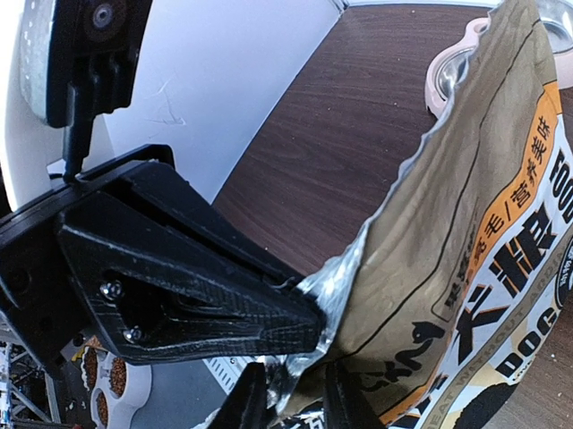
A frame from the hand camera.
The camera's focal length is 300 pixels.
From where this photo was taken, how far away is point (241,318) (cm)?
8.8
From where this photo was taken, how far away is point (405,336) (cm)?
8.5
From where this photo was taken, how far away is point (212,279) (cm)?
7.4
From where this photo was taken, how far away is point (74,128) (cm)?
7.9
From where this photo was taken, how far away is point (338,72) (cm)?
56.1
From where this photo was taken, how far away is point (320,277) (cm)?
8.0
